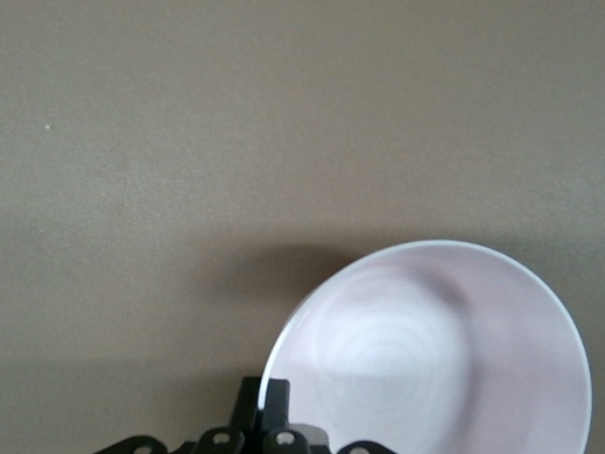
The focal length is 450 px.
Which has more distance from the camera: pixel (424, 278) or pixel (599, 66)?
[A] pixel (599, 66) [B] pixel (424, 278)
A
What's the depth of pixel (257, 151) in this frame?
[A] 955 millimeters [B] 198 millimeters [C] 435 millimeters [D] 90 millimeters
B
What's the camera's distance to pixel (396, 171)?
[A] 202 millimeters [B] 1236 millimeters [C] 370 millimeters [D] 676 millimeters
A
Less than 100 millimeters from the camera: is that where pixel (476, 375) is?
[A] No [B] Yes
A
